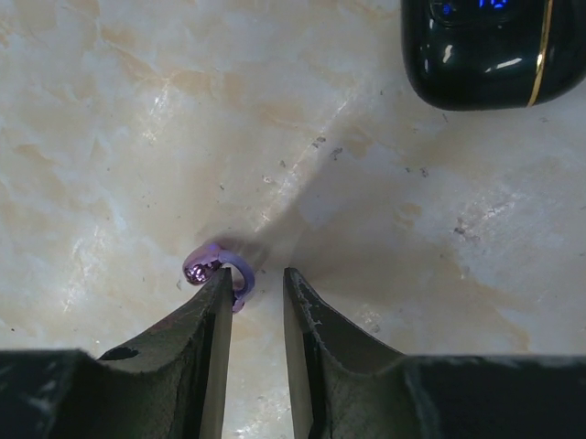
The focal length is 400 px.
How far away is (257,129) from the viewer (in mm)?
137

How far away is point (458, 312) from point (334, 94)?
0.277 ft

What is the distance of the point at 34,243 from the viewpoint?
0.19 m

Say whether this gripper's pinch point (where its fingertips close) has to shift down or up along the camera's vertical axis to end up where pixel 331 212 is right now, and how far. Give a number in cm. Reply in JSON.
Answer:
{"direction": "up", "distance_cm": 2.4}

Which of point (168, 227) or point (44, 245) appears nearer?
point (168, 227)

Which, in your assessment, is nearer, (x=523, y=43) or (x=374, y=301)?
(x=523, y=43)

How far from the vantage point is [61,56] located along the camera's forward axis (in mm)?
149

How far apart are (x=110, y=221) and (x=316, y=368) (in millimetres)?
131

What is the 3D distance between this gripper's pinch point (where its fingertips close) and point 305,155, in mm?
48

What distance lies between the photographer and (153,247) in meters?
0.17

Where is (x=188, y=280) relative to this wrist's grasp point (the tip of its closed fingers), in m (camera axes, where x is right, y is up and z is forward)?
(-0.029, -0.003, 0.009)

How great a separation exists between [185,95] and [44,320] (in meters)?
0.15

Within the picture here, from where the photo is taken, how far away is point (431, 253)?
0.442ft

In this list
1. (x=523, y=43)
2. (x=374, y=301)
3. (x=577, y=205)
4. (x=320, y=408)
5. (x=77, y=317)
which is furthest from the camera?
(x=77, y=317)

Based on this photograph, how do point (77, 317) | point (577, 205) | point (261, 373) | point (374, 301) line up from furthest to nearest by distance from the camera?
point (77, 317) > point (261, 373) > point (374, 301) > point (577, 205)

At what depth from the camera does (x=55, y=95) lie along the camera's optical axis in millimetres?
155

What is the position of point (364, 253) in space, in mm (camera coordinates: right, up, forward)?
(25, -12, 141)

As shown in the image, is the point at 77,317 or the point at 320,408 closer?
the point at 320,408

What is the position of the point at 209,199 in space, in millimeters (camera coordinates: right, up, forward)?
(-32, 8, 151)

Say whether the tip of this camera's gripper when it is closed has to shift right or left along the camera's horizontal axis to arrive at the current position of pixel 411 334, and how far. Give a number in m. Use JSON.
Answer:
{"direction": "right", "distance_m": 0.056}

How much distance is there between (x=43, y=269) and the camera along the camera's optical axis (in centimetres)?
18.9

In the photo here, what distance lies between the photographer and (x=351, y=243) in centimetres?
14.1

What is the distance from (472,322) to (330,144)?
78mm

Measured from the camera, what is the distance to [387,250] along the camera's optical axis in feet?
0.45

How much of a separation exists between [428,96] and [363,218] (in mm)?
46

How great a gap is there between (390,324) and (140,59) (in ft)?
0.44

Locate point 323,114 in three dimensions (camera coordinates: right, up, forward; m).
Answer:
(0.010, 0.034, 0.130)
